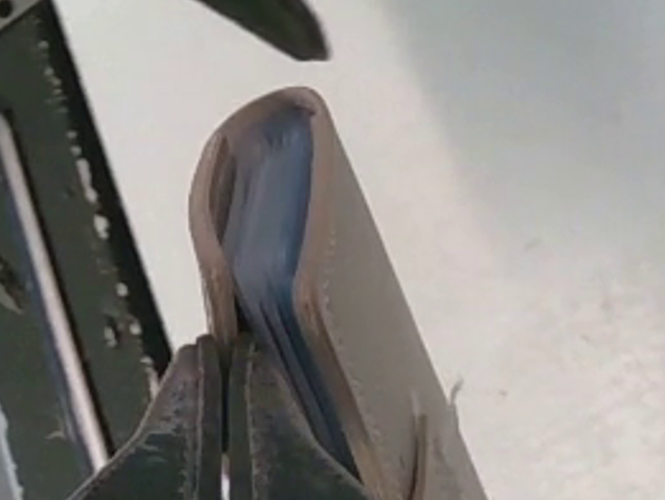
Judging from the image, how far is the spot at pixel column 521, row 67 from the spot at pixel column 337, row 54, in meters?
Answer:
0.072 meters
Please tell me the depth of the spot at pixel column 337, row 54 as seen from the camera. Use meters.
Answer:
0.358 meters
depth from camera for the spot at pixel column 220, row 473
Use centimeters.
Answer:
10.0 centimeters
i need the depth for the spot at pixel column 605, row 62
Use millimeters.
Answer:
289 millimeters
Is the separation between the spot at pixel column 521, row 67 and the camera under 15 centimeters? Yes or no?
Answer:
no
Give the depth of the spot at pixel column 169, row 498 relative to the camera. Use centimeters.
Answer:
9.2 centimeters
